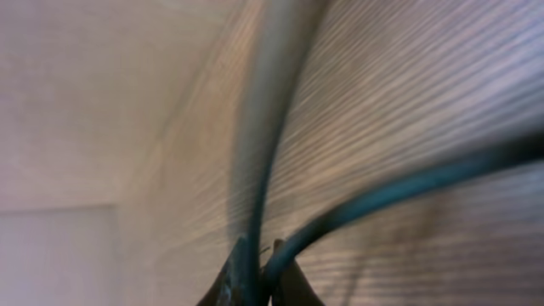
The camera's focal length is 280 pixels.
Query: Find the depth of the point at (280,26).
[A] 112 millimetres
[B] 183 millimetres
Result: B
Query: Compared to the point at (507,263), how much farther from the lens is the point at (179,76)?
[A] 202 millimetres
[B] 379 millimetres
Result: A
Query: what is distance between the point at (247,54) and the point at (206,201)
[A] 89 millimetres
[B] 134 millimetres
[C] 59 millimetres
[D] 202 millimetres
Result: B
Query: the depth at the point at (206,201)?
[A] 511 millimetres
[B] 254 millimetres
Result: B
Query: camera to the point at (247,54) distance pls
[A] 402 millimetres
[B] 210 millimetres
[C] 769 millimetres
Result: B
Query: Can you estimate how far the point at (280,26) is from the point at (507,263)?
[A] 113 millimetres
[B] 373 millimetres
[C] 168 millimetres
[D] 250 millimetres
Result: C
Query: Check whether the point at (400,31) lies at a greater depth than the point at (178,151).
[A] Yes
[B] No
Result: B
